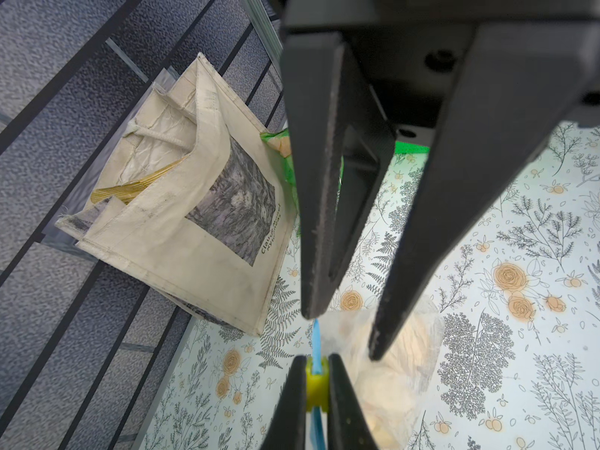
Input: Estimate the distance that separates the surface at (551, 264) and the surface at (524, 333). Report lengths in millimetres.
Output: 100 millimetres
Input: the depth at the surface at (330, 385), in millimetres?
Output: 79 millimetres
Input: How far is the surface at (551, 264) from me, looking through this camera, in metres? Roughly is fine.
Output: 0.33 metres
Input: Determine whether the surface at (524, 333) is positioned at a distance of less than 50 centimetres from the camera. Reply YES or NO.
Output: YES
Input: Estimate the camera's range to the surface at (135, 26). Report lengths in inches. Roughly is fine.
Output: 18 inches
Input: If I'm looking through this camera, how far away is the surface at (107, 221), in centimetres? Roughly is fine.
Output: 31 centimetres
